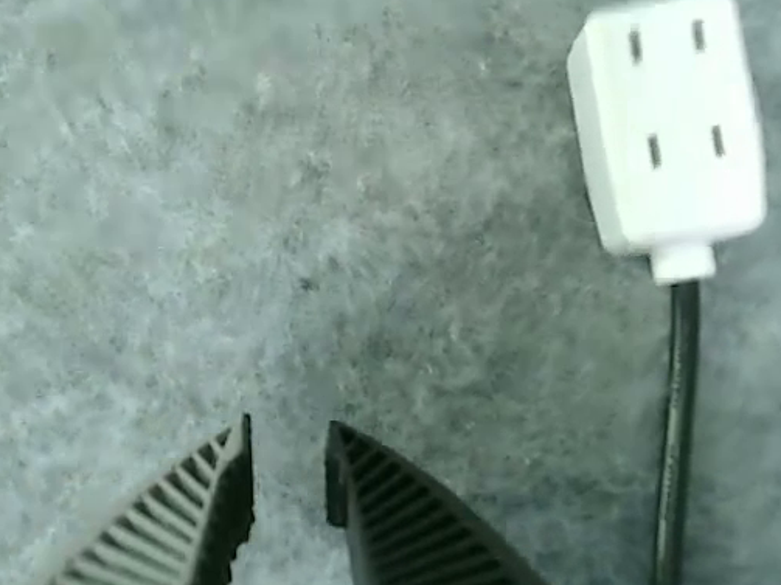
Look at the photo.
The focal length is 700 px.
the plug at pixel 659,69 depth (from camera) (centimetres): 13.9
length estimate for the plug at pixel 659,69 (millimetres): 57
